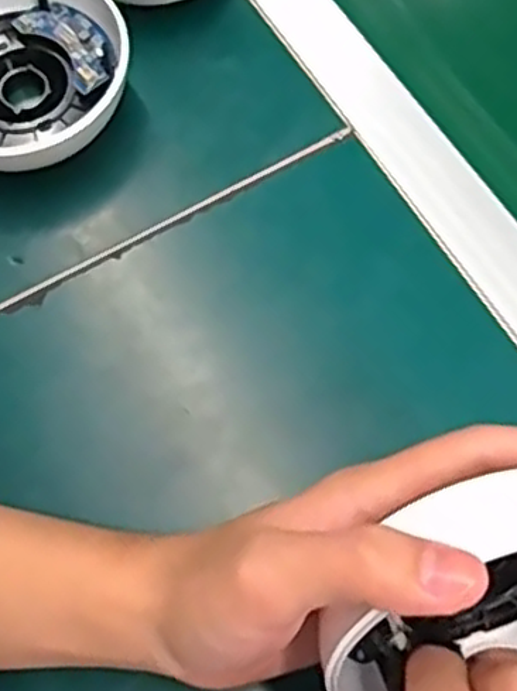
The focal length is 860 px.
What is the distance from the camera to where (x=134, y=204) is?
43.5 centimetres

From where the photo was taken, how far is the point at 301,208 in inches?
17.36

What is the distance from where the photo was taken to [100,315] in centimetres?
41.3

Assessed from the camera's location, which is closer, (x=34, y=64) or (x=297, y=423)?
(x=297, y=423)

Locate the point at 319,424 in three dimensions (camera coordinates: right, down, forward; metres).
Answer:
(0.027, 0.035, 0.406)

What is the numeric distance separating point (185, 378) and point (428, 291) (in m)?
0.126

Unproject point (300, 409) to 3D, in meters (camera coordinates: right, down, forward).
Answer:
(0.018, 0.029, 0.408)

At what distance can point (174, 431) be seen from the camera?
1.304ft

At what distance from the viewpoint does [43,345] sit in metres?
0.407

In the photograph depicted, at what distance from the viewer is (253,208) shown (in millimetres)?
441

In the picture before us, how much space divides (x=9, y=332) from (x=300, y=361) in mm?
142

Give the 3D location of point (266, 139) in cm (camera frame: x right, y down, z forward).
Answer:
(0.4, -11.1, 45.4)

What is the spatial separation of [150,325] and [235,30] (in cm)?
18.4

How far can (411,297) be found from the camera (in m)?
0.427

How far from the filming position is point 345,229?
0.438 m

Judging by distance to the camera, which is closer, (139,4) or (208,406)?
(208,406)

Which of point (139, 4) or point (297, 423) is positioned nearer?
point (297, 423)

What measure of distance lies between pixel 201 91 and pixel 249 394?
17.4 cm

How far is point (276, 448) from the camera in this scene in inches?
15.76

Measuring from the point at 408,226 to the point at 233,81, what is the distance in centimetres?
12.6

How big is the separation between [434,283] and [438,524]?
18.9cm
